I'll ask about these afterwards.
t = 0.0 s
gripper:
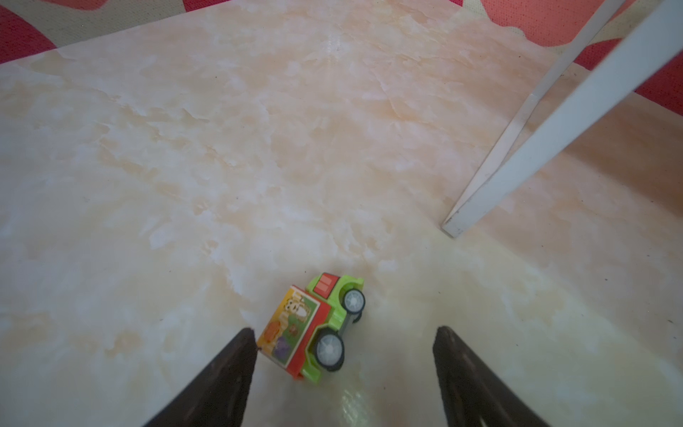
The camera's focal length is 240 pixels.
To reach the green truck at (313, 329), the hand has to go left.
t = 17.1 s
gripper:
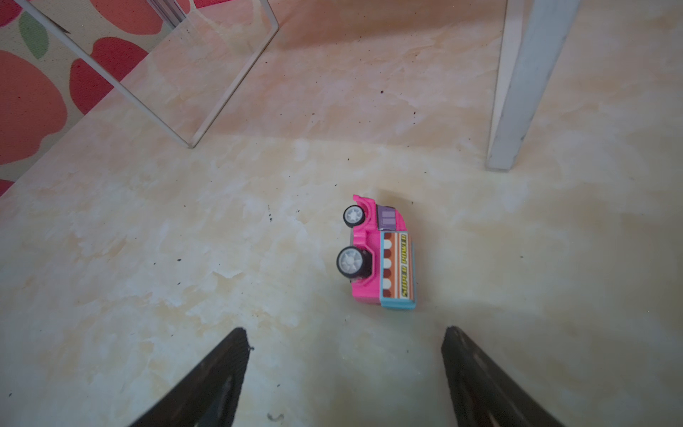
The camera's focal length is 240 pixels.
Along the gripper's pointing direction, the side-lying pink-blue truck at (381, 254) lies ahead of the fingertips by 1.0 inches.
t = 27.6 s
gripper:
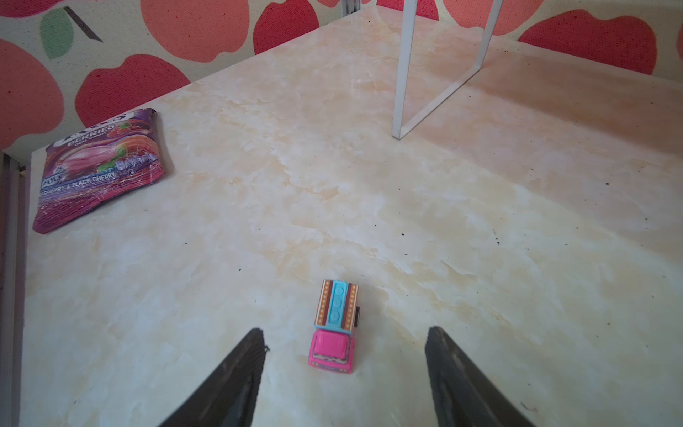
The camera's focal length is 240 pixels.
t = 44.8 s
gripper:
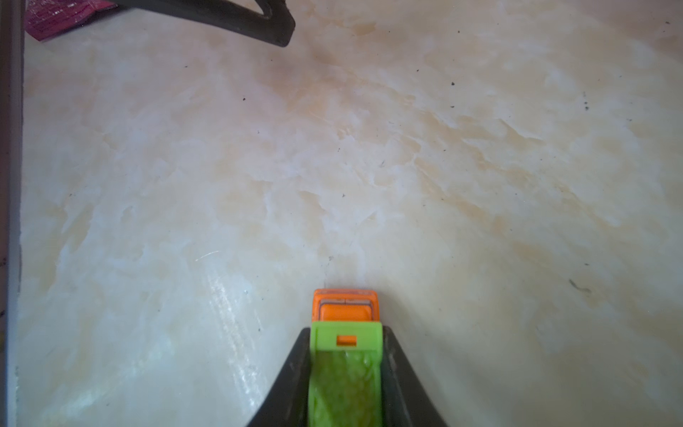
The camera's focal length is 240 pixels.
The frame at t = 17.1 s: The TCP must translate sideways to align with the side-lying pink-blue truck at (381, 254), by 0.7 inches right.
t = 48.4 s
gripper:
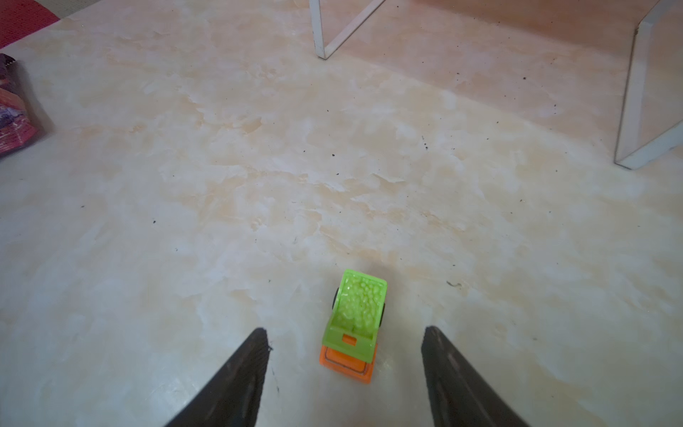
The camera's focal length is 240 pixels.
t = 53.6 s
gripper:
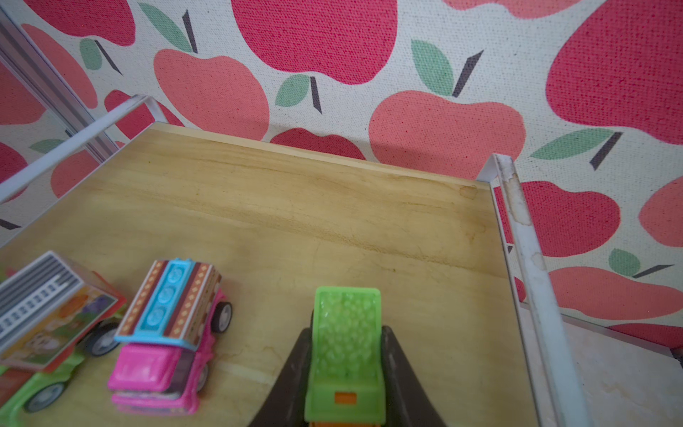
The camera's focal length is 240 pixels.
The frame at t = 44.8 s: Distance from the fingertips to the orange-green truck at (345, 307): 0.5 inches.
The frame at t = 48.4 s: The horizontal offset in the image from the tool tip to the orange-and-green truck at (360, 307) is 0.3 inches right.
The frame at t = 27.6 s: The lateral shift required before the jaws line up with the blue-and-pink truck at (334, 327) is 0.2 inches left.
